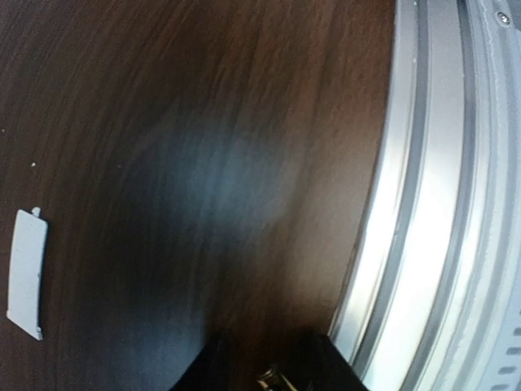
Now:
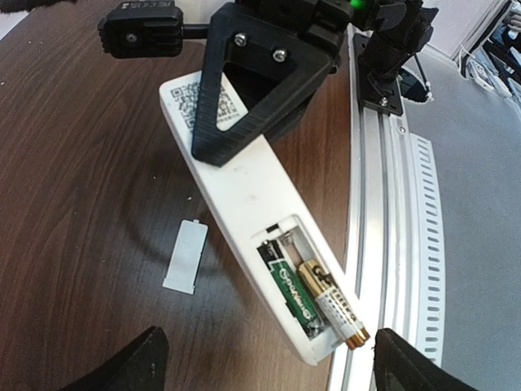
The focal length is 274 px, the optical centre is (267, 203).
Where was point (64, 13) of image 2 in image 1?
out of view
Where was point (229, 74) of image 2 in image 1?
out of view
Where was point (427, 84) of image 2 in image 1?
out of view
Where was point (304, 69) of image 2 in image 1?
out of view
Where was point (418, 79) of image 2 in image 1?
out of view
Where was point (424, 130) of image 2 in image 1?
out of view
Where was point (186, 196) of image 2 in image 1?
[27, 162]
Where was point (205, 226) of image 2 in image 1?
[44, 224]
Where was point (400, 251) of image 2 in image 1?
[472, 303]
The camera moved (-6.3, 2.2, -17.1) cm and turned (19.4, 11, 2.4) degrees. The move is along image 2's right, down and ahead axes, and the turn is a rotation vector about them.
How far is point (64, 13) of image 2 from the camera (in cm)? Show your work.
In image 1: out of view, so can't triangulate
Depth ≈ 35.7 cm
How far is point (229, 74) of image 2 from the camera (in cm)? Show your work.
In image 1: out of view, so can't triangulate
Depth ≈ 14.0 cm
